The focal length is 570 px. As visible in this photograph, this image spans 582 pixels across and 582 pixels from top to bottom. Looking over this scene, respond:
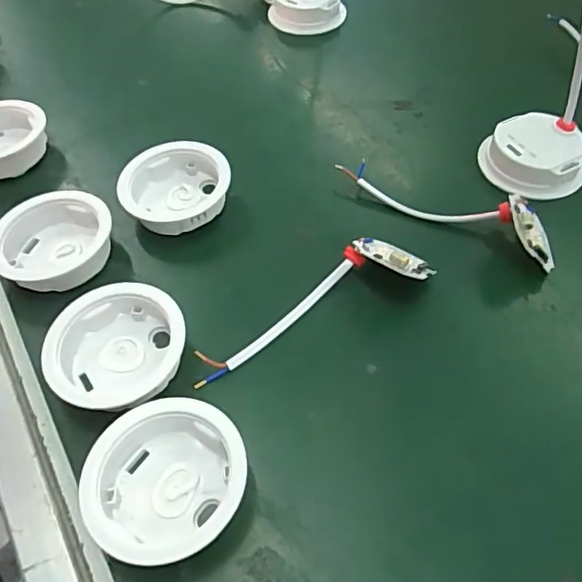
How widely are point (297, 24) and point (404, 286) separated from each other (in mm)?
309

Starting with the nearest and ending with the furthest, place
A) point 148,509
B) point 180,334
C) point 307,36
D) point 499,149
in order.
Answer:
1. point 148,509
2. point 180,334
3. point 499,149
4. point 307,36

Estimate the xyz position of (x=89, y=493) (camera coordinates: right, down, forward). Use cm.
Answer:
(-8.8, 8.8, 25.1)

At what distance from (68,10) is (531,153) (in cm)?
47.0

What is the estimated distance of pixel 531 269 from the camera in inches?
13.65

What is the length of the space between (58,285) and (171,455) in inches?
5.05

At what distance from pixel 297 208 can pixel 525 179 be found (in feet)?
0.520

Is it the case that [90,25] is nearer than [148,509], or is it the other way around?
[148,509]

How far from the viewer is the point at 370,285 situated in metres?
0.348

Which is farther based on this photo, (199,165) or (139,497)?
(199,165)

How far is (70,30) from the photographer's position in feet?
1.836

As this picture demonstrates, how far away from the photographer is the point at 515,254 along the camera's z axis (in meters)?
0.359

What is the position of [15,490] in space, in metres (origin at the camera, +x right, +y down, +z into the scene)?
(-0.129, 0.093, 0.269)

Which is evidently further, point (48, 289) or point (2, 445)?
point (48, 289)

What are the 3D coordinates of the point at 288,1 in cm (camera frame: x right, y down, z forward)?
(-0.2, -27.2, 52.5)

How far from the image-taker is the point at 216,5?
1.887 feet

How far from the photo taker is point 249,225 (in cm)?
38.5

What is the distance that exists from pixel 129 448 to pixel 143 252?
136mm

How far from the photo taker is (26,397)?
308 mm

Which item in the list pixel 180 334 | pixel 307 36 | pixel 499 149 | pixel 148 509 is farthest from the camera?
pixel 307 36

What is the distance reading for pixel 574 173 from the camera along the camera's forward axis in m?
0.381

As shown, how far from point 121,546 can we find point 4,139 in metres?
0.340

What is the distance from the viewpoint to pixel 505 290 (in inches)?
13.66
